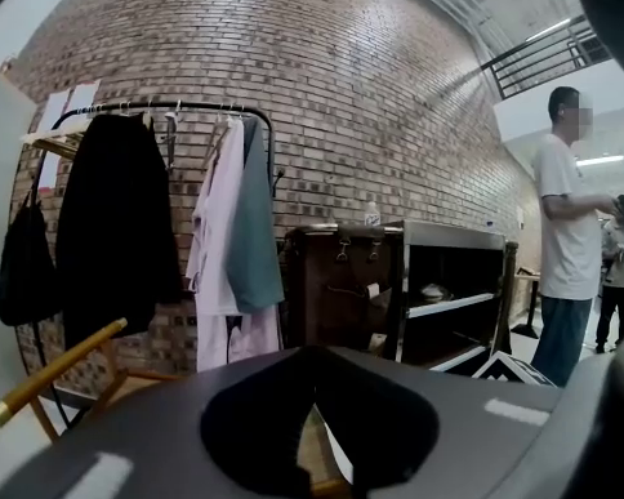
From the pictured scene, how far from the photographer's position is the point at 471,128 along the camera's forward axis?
1501mm

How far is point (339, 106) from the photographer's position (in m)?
0.998

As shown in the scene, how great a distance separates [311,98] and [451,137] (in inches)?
51.43

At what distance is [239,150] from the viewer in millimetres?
440

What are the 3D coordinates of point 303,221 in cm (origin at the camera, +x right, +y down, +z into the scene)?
(-4.1, -13.9, 94.5)

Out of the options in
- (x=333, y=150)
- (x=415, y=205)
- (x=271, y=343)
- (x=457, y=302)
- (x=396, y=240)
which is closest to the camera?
(x=271, y=343)

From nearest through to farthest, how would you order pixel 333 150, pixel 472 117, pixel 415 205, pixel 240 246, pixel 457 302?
1. pixel 240 246
2. pixel 457 302
3. pixel 333 150
4. pixel 415 205
5. pixel 472 117

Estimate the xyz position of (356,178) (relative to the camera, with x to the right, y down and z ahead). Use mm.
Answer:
(246, -396, 1038)

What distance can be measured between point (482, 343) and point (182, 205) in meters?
1.697

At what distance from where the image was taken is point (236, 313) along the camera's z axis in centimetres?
42.8

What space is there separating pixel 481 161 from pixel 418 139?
3.417 feet

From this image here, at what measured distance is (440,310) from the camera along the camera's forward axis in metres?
0.675

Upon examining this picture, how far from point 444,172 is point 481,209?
669mm

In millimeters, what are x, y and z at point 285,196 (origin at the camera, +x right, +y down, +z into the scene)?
(-126, -254, 913)

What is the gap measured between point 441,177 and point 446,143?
1.187ft

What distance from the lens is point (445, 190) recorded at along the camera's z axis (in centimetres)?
130.6

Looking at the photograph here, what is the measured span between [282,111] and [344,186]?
0.515m

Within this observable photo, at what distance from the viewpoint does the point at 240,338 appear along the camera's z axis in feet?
1.734

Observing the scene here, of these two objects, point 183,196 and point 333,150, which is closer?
point 183,196

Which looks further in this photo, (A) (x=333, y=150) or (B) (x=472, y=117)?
(B) (x=472, y=117)

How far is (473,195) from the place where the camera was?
1460mm

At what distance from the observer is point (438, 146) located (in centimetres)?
129.3

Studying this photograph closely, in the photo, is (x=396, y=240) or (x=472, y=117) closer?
(x=396, y=240)
